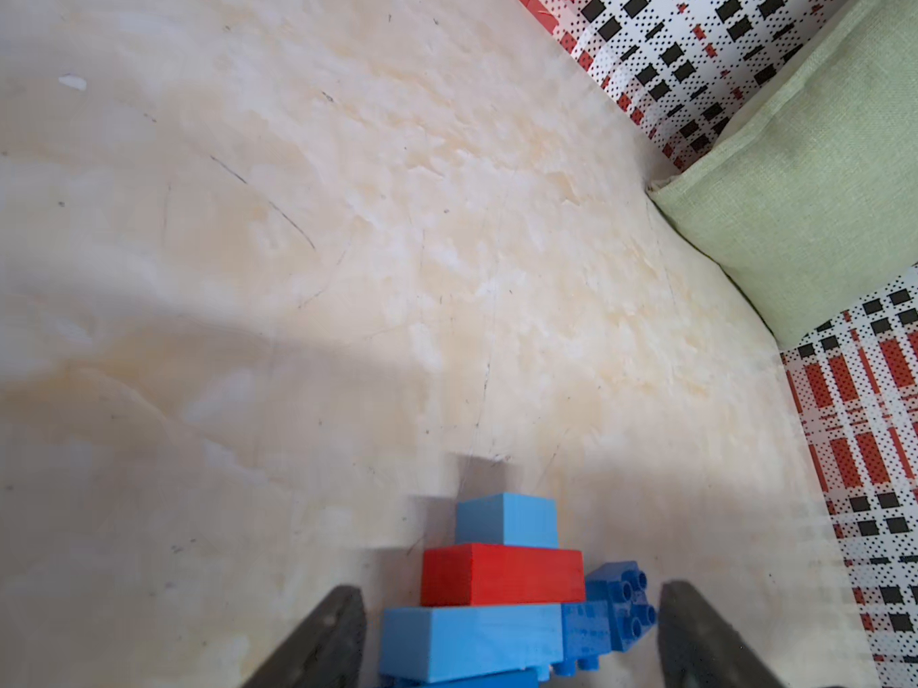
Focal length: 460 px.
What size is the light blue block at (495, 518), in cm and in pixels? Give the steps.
Real size ≈ 4.4 cm
Endpoints: (456, 517), (556, 521)
Size in the image = √((556 - 456)² + (521 - 517)²) = 100 px
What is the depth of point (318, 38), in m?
0.235
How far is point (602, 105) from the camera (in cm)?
50.0
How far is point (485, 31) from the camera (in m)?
0.365
